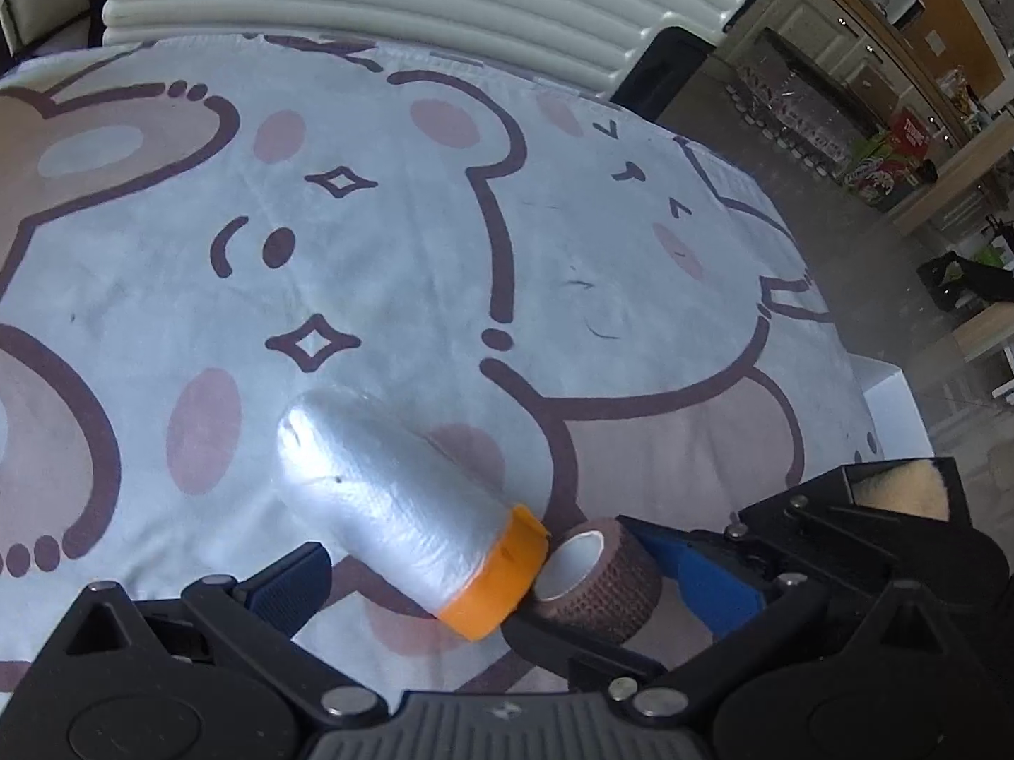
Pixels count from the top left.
[request] Moving the bear-print cloth @ (189, 233) toward the plastic-wrapped roll @ (378, 491): up or down, as seen in the picture?
[reply] down
[request] To reach the brown bandage roll @ (602, 587), which way would the bear-print cloth @ (189, 233) need to slide across the image, right or left?
[reply] right
[request] Is the plastic-wrapped roll @ (378, 491) to the left or right of the bear-print cloth @ (189, 233) in the image?
[reply] right
[request] Looking from the brown bandage roll @ (602, 587) in the image, is the bear-print cloth @ (189, 233) up or down?
[reply] up
[request] Is the plastic-wrapped roll @ (378, 491) too wide to fit in a gripper that opens to 1.9 centimeters?
[reply] yes
